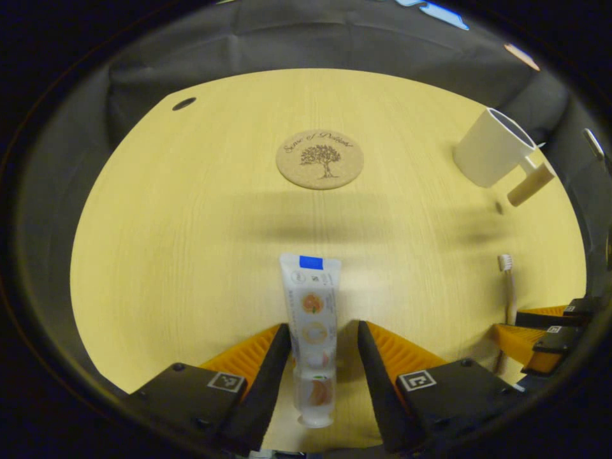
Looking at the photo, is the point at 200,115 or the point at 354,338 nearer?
the point at 354,338

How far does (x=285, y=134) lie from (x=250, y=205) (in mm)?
114

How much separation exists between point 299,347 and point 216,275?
94mm

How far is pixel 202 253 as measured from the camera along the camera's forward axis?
16.6 centimetres

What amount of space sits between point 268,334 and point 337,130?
252 millimetres

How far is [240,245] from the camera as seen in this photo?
16.9 cm

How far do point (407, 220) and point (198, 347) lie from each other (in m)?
0.235

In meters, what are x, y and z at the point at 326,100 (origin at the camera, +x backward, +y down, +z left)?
(-0.259, -0.230, -0.027)

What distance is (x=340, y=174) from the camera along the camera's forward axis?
0.194m

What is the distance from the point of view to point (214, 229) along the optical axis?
175mm

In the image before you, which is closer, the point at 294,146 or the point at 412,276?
the point at 412,276

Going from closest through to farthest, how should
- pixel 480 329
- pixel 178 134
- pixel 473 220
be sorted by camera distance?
pixel 480 329
pixel 473 220
pixel 178 134

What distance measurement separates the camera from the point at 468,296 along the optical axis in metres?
0.142

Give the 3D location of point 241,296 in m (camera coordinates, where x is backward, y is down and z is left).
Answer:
(-0.152, 0.060, 0.053)

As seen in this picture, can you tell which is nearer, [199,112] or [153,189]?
[153,189]

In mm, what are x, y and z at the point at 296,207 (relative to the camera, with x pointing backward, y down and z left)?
(-182, -22, 8)

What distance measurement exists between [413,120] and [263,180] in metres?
0.258

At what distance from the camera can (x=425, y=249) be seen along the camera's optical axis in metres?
0.163

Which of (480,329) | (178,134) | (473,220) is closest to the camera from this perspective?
(480,329)

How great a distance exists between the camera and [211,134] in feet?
0.757

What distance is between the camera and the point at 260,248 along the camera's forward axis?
16.7cm

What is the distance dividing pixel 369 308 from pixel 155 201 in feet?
0.850

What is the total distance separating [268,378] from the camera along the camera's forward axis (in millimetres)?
73
